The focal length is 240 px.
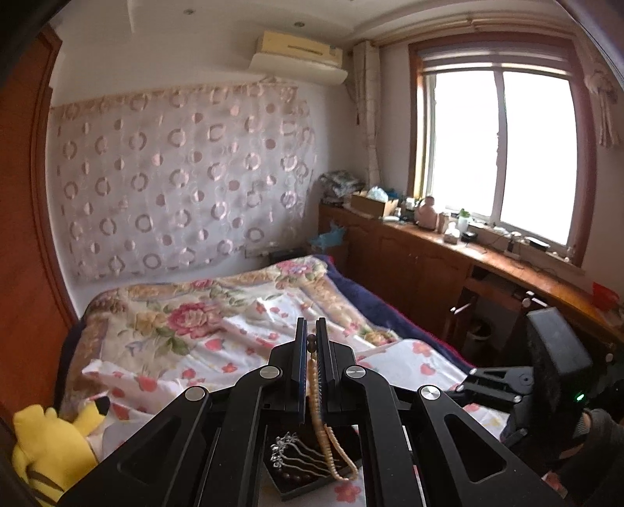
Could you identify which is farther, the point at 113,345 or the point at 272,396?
the point at 113,345

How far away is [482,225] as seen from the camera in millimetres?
1353

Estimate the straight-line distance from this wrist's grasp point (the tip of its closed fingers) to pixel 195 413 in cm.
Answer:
8.5

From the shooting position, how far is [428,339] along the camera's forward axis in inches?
33.68

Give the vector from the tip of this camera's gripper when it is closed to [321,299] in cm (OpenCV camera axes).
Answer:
(4.7, 13.0, 100.9)

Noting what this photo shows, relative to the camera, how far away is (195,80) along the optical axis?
4.183ft

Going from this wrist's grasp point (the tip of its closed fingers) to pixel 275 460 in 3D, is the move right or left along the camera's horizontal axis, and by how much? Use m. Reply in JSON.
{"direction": "left", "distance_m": 0.047}

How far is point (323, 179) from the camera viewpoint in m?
2.169

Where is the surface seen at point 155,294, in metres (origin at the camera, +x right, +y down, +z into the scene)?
(-0.807, 0.151, 1.039)

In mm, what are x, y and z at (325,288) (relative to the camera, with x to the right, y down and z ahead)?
(68, 117, 1228)

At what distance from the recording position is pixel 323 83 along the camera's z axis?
1772 millimetres

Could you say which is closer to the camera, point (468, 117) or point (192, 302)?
point (192, 302)

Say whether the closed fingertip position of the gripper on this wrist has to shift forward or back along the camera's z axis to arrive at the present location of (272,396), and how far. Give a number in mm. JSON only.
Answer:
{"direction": "back", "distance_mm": 64}

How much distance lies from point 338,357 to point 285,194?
2073 millimetres

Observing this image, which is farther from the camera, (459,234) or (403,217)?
(403,217)

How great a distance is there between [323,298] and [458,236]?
3.089 ft

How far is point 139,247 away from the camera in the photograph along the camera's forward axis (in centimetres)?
153.7

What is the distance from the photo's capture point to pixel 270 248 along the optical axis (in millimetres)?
2159

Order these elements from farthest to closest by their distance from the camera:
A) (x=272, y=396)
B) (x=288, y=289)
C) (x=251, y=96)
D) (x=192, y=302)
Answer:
(x=251, y=96) > (x=288, y=289) > (x=192, y=302) > (x=272, y=396)

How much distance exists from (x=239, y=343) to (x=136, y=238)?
1.380m

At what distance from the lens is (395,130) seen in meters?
1.776

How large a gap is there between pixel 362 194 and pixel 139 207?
1.767 metres

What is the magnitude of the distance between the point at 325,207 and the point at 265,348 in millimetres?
1651

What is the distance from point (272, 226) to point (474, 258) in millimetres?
1613

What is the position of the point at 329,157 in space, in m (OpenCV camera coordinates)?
(0.168, -1.033, 2.133)

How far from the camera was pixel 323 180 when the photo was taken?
217.1 centimetres

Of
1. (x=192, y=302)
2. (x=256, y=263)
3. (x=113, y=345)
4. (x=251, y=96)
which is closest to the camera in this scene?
(x=113, y=345)
